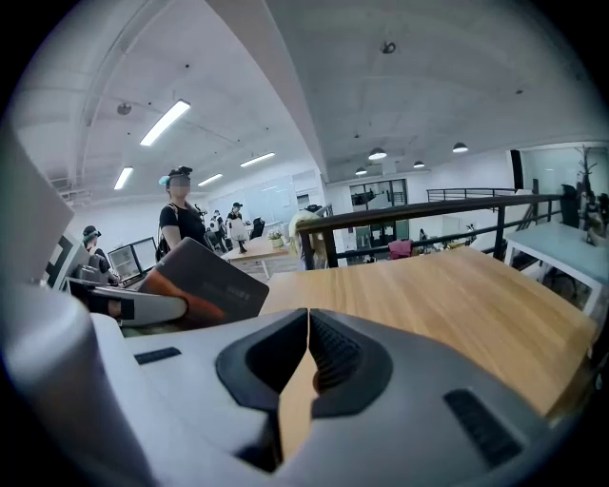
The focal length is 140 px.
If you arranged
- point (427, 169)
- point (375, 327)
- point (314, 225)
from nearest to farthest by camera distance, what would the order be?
point (375, 327), point (314, 225), point (427, 169)

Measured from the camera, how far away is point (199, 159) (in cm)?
394.0

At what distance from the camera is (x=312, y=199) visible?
5.417 m

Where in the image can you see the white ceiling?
(285,75)

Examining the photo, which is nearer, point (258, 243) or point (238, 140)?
point (258, 243)

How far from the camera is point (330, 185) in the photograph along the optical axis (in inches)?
253.15

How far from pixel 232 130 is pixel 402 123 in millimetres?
4991

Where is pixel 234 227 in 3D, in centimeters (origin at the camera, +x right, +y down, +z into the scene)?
(-75.6, -12.4, 136.4)

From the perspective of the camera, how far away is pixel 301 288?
0.618 meters

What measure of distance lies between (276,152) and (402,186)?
576.2 cm

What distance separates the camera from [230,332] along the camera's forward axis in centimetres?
6.4

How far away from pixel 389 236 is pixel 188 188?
25.235 feet

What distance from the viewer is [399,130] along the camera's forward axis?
3.571 meters

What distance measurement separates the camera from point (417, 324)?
30.1cm

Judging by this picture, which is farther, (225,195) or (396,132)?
(225,195)

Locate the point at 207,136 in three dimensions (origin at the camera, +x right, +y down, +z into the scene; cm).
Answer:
(-282.4, -290.4, 300.3)

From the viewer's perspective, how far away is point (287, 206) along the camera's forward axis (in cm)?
538.7

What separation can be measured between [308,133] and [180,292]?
2388 millimetres
